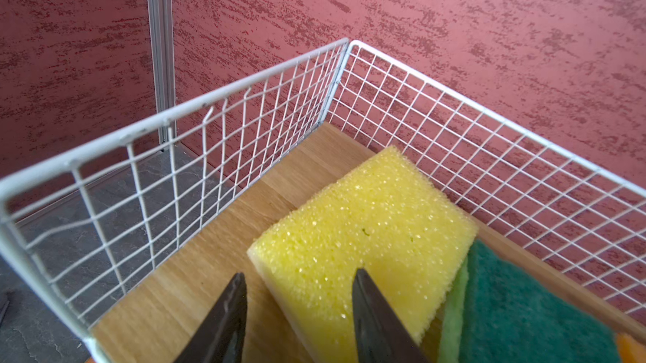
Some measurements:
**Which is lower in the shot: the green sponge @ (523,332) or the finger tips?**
the green sponge @ (523,332)

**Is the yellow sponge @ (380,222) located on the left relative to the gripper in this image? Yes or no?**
no

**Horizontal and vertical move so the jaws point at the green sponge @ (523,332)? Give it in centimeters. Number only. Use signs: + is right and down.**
10.2, 3.1

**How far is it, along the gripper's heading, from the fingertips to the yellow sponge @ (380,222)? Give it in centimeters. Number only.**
3.3

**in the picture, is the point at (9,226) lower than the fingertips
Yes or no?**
no

